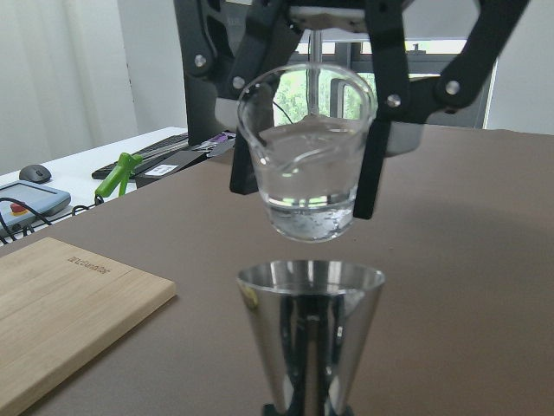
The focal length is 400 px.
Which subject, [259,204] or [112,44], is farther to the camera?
[112,44]

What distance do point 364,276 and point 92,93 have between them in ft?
8.502

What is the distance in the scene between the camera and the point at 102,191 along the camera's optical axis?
88.2cm

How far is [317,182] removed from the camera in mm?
144

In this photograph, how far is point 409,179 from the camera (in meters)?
0.785

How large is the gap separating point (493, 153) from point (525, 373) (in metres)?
0.704

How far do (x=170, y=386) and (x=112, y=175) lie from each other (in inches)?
27.32

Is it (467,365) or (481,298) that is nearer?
(467,365)

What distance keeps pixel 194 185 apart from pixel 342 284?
673 millimetres

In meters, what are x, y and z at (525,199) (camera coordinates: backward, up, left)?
(-0.680, 0.018, -0.421)

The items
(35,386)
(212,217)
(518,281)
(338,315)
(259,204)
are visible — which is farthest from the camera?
(259,204)

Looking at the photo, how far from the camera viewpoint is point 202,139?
3.171 ft

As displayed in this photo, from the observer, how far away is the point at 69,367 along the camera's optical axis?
13.79 inches

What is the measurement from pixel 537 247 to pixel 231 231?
42.1 cm

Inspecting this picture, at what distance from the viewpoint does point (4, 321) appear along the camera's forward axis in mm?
396

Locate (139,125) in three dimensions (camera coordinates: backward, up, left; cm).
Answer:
(-235.7, 49.8, 80.6)

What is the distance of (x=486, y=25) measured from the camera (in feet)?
0.417

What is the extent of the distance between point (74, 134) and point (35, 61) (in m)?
0.459

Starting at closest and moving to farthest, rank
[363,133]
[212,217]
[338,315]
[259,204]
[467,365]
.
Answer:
[338,315] → [363,133] → [467,365] → [212,217] → [259,204]

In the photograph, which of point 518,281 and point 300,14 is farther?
point 518,281

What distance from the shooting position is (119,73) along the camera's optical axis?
2.241 metres

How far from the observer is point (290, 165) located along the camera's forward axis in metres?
0.143

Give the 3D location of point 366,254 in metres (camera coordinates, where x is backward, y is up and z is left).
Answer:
(-0.530, -0.058, -0.117)
